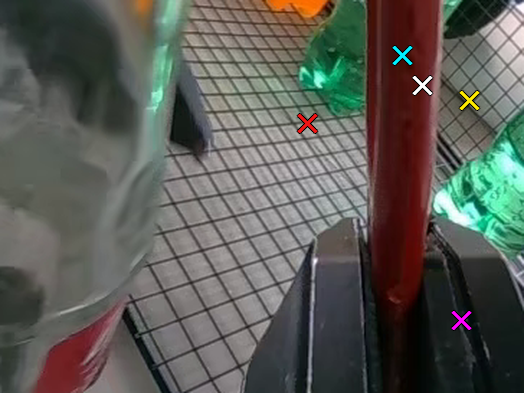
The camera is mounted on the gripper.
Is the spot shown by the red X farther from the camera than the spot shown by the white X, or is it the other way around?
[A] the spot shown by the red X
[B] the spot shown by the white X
A
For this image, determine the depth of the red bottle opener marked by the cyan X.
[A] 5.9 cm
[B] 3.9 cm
A
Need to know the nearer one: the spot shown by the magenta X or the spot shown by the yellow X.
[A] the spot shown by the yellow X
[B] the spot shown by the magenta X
B
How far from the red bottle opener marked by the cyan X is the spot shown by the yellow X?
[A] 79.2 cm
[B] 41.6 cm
B
